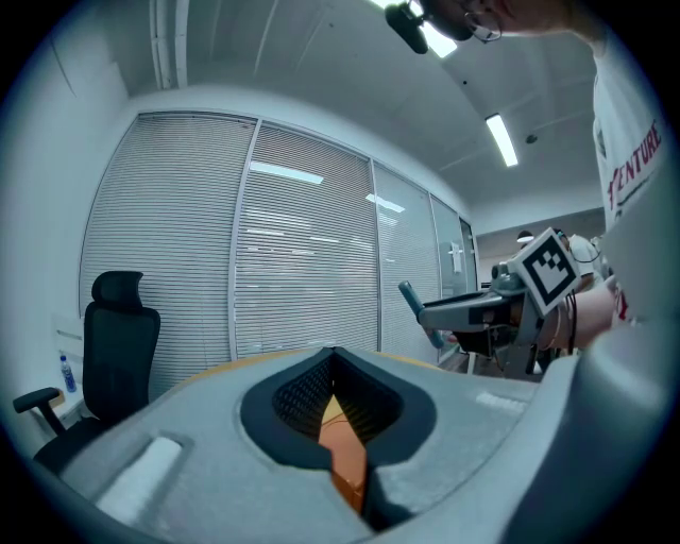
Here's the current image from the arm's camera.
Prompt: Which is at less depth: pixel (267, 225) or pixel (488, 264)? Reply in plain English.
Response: That would be pixel (267, 225).

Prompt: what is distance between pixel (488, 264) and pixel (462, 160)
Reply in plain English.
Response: ~2.8 m

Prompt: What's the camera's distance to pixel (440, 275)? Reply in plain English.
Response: 1.9 m or so.

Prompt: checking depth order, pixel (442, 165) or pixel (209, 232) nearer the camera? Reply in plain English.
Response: Pixel (209, 232) is closer to the camera.

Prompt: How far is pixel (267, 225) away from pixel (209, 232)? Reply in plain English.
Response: Close to 0.3 m.

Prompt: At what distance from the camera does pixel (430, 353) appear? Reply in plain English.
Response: Approximately 1.7 m.

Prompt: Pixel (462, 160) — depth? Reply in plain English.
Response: Pixel (462, 160) sits about 2.1 m away.

